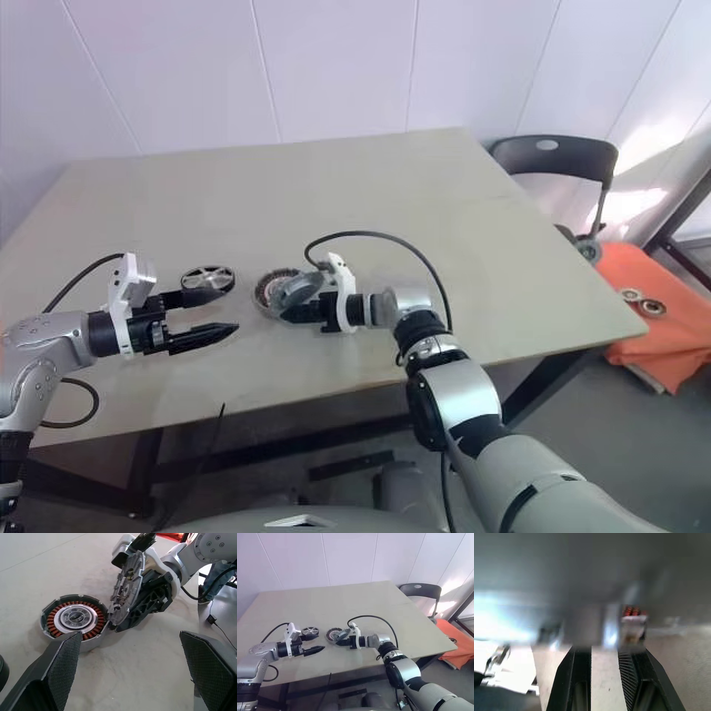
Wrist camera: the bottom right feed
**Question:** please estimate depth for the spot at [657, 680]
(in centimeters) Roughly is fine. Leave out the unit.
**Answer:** 6

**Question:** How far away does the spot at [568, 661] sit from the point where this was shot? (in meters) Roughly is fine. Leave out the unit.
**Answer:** 0.07

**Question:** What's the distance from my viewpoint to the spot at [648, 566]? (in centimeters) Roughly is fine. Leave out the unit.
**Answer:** 9

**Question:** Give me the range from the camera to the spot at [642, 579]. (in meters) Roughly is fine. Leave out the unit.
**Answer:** 0.10

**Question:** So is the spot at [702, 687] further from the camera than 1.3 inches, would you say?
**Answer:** Yes.

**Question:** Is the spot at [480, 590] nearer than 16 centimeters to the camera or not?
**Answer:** Yes.

